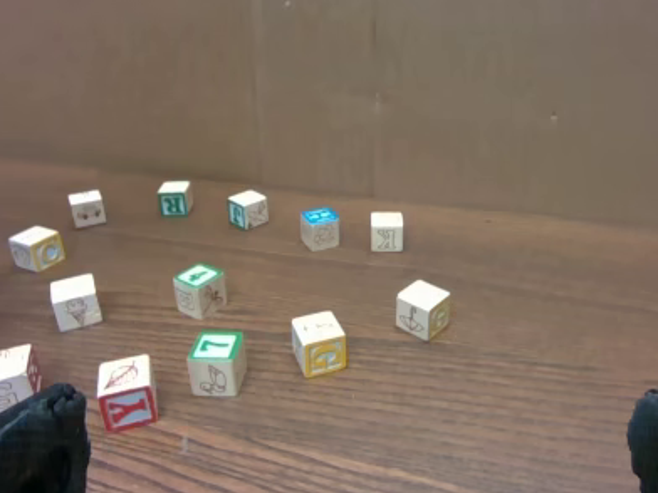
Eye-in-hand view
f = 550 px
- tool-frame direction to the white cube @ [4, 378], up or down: down
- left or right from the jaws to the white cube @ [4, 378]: left
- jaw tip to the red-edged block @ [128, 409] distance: 11.1 inches
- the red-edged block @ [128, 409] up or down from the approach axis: down
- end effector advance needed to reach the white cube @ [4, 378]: 7.2 inches
